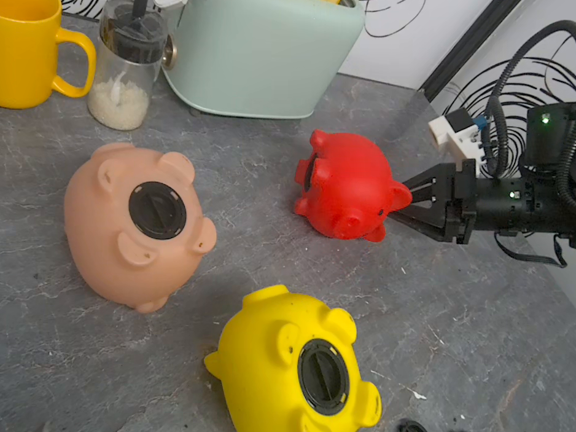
Would the pink piggy bank located at (x=139, y=230) have to move rightward in the picture to reach its centre?
Answer:
Yes.
With only leftward moves allowed in the camera's view, which of the red pig or the pink piggy bank located at (x=139, y=230) should be moved to close the gap between them?
Answer:
The red pig.
